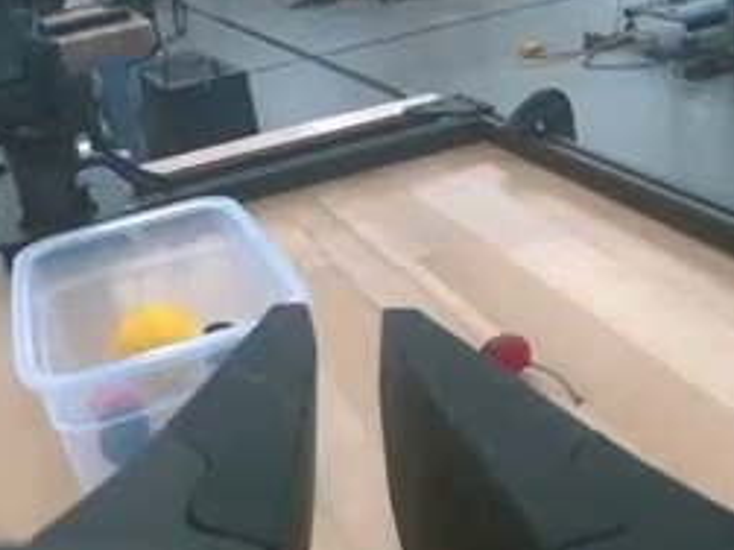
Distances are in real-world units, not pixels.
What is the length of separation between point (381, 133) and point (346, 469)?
451mm

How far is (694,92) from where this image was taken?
3770 mm

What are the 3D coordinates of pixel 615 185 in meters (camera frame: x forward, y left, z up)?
(0.663, -0.166, 0.062)

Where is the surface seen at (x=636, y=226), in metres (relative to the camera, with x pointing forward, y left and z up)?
(0.618, -0.167, 0.032)

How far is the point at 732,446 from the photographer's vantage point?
0.406 m

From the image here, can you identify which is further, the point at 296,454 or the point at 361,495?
the point at 361,495

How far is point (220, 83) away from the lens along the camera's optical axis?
2329 mm

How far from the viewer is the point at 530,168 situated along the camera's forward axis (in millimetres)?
746

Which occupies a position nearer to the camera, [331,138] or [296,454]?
[296,454]

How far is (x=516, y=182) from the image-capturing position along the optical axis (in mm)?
723

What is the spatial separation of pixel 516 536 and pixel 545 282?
1.659ft

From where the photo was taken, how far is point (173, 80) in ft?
7.593

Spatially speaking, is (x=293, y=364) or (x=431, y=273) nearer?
(x=293, y=364)

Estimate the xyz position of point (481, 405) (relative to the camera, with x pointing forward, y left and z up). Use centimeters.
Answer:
(8.2, -0.9, -1.1)

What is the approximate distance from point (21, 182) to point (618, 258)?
412mm

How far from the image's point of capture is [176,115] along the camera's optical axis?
2.229m

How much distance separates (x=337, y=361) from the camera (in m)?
0.515

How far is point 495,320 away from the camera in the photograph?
0.529m

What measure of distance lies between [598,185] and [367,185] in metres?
0.182

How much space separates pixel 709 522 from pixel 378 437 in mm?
386

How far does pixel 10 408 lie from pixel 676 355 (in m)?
0.350

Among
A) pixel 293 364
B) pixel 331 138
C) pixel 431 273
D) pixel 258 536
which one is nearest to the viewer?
pixel 258 536

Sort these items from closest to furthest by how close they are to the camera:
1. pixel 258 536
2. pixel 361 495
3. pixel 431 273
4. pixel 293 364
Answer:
pixel 258 536
pixel 293 364
pixel 361 495
pixel 431 273
